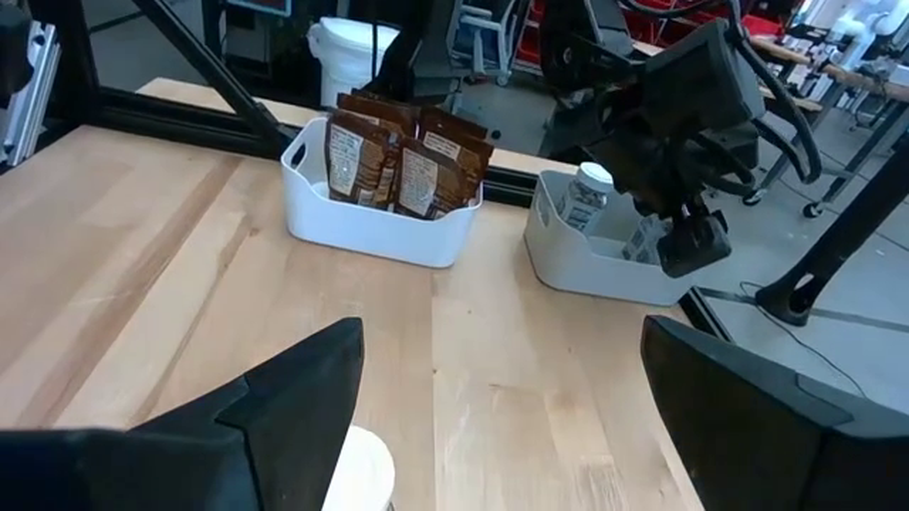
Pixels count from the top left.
quick one: x, y, z of the jar from the camera in centimeters? axes x right, y down, z forward. Answer: (14.1, -6.0, 50.8)
where's the small brown crinkled packet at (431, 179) relative to the fingertips? xyz in centimeters, axes x right, y down, z forward Answer: (-3.4, -9.4, 33.8)
